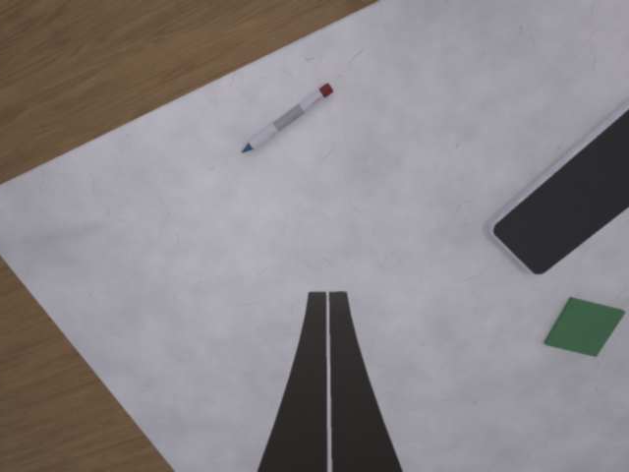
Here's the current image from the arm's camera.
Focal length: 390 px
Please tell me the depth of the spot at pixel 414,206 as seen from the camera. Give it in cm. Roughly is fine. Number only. 34
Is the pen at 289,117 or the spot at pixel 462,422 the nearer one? pen at 289,117
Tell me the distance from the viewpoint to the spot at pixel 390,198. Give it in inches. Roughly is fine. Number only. 13
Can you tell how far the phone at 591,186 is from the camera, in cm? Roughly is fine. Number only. 32
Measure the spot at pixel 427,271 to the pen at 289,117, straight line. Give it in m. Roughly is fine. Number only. 0.19
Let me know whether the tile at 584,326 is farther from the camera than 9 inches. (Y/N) Y
